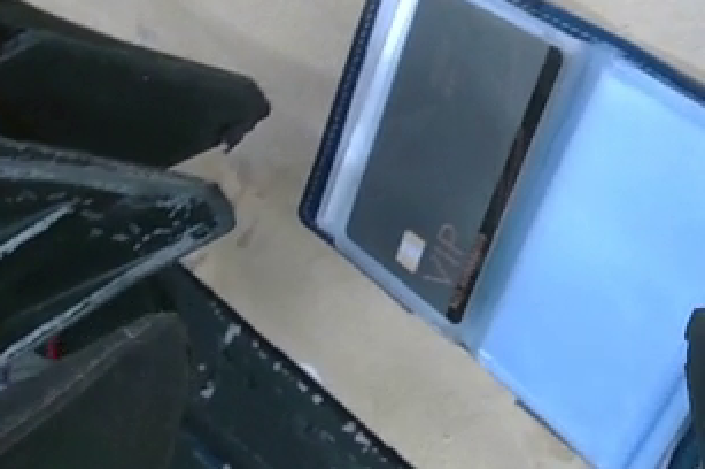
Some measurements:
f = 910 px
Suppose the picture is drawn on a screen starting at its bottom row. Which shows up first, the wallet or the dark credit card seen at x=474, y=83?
the wallet
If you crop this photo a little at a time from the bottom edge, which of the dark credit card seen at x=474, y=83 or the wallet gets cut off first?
the wallet
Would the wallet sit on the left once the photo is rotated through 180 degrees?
yes
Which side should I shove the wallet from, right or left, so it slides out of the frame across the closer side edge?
left
